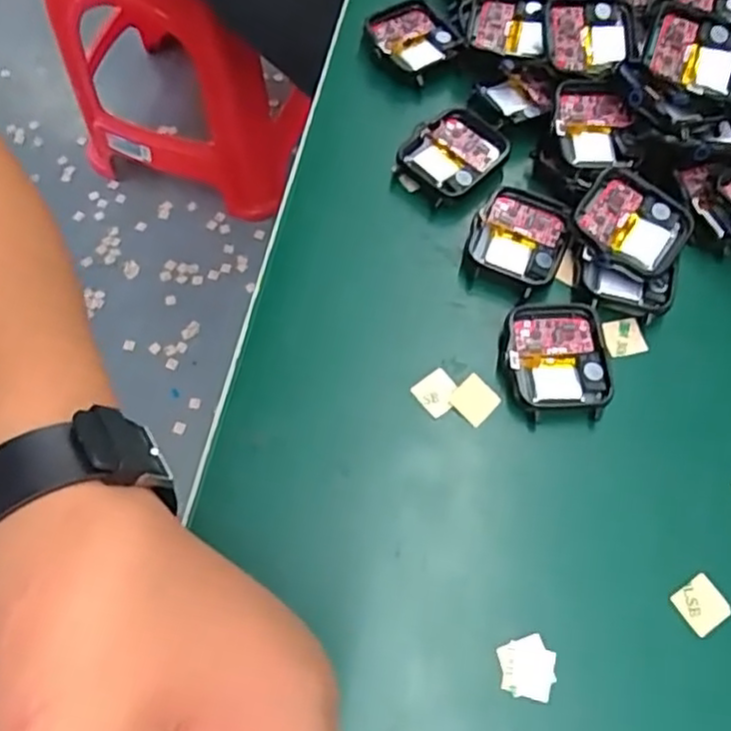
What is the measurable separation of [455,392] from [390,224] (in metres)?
0.084

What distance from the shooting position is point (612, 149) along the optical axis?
0.969 ft

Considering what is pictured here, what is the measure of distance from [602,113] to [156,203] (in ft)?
3.141

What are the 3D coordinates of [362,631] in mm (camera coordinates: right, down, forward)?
(-1, 87, 231)

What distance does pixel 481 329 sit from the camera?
0.277m

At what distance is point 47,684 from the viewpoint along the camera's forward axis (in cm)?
14.9

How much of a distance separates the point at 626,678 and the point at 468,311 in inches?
5.58

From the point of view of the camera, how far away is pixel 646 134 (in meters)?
0.286

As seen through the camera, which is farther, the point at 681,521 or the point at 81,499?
the point at 681,521

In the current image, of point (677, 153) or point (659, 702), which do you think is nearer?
point (659, 702)

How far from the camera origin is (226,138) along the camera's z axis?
1.021 m

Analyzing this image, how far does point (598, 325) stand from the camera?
271 mm

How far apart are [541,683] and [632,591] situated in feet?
0.145

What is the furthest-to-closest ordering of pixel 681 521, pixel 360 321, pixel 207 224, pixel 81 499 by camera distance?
pixel 207 224, pixel 360 321, pixel 681 521, pixel 81 499

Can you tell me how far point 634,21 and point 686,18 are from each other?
30mm

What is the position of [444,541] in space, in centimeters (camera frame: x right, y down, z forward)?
(2.8, 6.1, 24.2)

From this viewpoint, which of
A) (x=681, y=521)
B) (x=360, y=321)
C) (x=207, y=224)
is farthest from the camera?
(x=207, y=224)

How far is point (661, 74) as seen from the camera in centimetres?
28.3

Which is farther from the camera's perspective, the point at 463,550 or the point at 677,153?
the point at 677,153

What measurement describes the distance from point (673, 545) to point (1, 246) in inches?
10.38

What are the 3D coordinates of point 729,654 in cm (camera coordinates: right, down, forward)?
(12.0, 9.5, 22.8)

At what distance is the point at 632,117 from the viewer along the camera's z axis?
0.963 ft

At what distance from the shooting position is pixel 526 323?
0.267 metres
